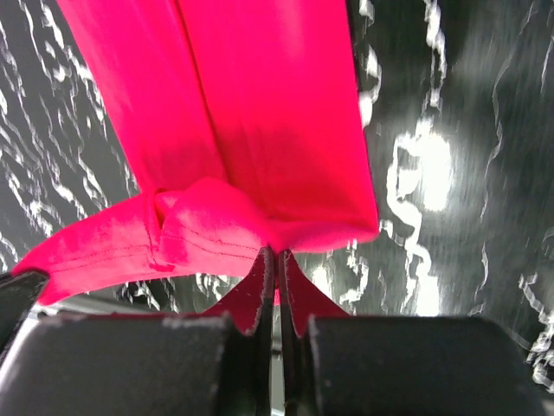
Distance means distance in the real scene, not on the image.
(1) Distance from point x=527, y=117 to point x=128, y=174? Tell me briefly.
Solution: approx 34.1 centimeters
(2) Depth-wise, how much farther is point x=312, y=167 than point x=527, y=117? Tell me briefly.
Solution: Close to 5.8 centimeters.
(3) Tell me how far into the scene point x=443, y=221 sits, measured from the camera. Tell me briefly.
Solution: 25.2 centimeters.
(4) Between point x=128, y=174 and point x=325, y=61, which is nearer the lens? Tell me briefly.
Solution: Should be point x=325, y=61.
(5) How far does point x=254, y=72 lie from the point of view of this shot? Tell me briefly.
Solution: Maybe 24.0 centimeters.
